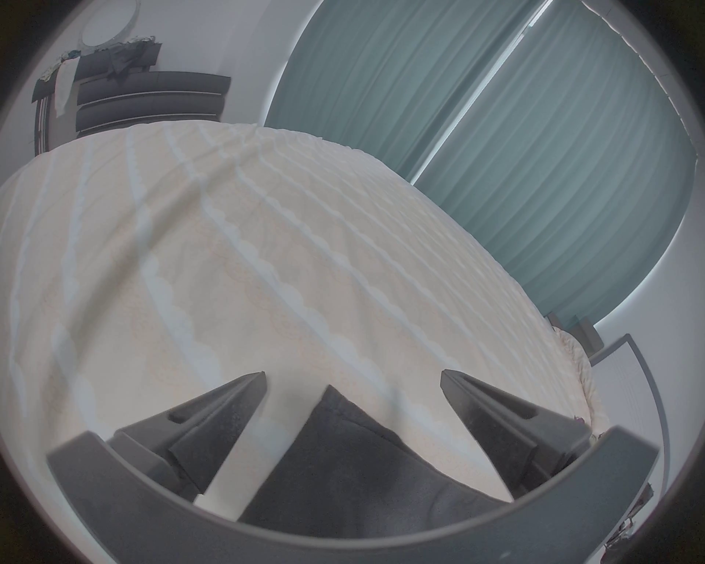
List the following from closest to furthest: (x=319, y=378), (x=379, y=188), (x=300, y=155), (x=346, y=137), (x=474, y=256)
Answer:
(x=319, y=378) → (x=300, y=155) → (x=379, y=188) → (x=474, y=256) → (x=346, y=137)

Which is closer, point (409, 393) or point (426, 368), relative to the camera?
point (409, 393)

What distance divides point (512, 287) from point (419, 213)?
0.52 metres

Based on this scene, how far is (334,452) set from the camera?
84 millimetres

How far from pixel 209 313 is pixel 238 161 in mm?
260

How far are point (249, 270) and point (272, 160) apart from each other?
10.63 inches

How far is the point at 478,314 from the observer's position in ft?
0.97

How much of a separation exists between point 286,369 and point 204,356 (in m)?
0.05

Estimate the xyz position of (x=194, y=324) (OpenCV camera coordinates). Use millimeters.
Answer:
(-96, 26, 96)

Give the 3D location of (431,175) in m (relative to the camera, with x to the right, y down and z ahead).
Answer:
(0.522, -0.694, 1.085)

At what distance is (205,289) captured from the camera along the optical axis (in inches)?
4.41

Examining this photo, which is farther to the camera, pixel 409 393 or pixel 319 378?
pixel 409 393

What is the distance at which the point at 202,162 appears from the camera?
7.62 inches

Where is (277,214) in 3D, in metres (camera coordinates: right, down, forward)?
(-0.084, -0.077, 0.202)

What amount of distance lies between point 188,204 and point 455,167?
1.33 meters

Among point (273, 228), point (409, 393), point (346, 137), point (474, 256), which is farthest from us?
point (346, 137)

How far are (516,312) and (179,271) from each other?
0.71 metres

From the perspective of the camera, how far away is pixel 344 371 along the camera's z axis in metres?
0.13

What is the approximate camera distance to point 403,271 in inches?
9.99

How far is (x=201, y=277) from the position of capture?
0.12m

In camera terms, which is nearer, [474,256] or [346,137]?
[474,256]

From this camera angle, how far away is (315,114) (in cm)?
120.7

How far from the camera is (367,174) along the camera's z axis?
0.55 meters
